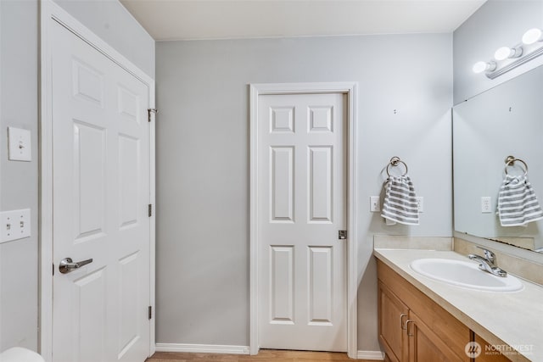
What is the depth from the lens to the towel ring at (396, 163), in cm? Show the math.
Opposite edges: (385, 168), (408, 168)
True span parallel to the image plane ≈ 16.5 cm
Apparent span = 408 - 385 = 23 px
Focal length ≈ 240 px
Depth = focal length * true span / apparent span = 240 * 16.5 / 23 = 172.2 cm
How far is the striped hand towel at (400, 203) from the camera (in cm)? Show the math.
Opposite edges: (401, 175), (401, 224)
True span parallel to the image plane ≈ 33.6 cm
Apparent span = 224 - 175 = 49 px
Depth = focal length * true span / apparent span = 240 * 33.6 / 49 = 164.6 cm
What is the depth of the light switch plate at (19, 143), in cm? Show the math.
Opposite edges: (19, 128), (19, 161)
True span parallel to the image plane ≈ 12.4 cm
Apparent span = 161 - 128 = 33 px
Depth = focal length * true span / apparent span = 240 * 12.4 / 33 = 90.2 cm
